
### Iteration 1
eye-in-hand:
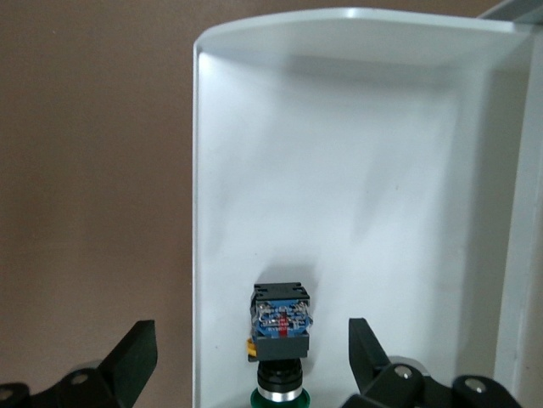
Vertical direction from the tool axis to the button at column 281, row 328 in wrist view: down
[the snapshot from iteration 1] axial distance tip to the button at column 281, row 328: 0.028 meters

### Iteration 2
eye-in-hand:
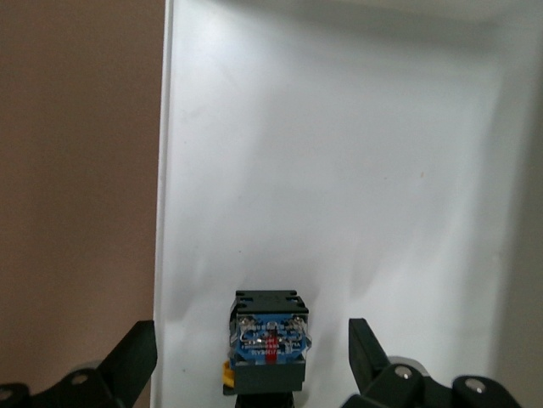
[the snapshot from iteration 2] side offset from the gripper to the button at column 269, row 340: 0.009 meters right
